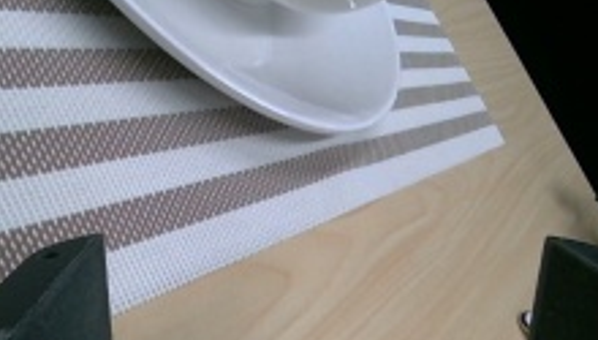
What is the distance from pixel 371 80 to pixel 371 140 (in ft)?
0.087

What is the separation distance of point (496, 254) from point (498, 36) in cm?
29.4

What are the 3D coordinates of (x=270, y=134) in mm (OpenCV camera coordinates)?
(-10, -12, 211)

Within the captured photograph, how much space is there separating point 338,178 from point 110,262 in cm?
11.3

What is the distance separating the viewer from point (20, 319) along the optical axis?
0.062 meters

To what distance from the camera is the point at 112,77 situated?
0.167 metres

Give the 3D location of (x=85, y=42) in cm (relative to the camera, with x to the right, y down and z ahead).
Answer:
(-6.0, -3.6, 16.6)

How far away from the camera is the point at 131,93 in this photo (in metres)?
0.170

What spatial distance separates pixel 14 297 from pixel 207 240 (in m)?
0.097

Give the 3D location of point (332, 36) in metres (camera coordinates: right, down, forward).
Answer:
(0.015, -0.058, 0.268)

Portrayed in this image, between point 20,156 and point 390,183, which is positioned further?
point 390,183

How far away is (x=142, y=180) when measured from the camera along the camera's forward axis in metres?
0.157

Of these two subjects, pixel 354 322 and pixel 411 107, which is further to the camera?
pixel 411 107

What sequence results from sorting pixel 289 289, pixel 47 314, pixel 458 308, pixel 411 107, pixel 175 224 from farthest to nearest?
pixel 411 107 → pixel 458 308 → pixel 289 289 → pixel 175 224 → pixel 47 314

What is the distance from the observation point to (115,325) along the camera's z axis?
5.11 inches

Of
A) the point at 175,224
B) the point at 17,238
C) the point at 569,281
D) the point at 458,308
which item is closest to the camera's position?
the point at 569,281

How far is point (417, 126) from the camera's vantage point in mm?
313

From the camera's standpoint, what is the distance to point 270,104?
18.4cm

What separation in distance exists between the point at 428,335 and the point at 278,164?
0.089m

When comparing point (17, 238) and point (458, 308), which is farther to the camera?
point (458, 308)

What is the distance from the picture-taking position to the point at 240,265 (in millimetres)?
169

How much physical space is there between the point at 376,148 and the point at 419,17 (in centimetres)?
17.1

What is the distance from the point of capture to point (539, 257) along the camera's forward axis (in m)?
0.359
